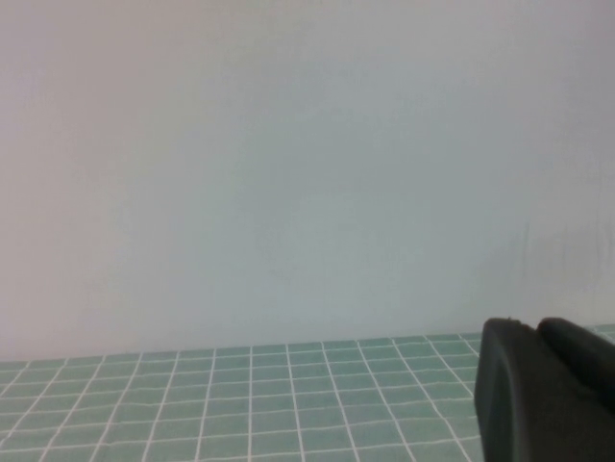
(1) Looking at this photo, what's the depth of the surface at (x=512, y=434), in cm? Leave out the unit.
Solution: 6.9
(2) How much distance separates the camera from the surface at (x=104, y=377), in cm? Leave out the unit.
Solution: 66.1
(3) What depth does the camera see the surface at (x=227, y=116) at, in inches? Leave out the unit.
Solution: 25.0
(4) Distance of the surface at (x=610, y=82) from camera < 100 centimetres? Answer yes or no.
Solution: Yes.
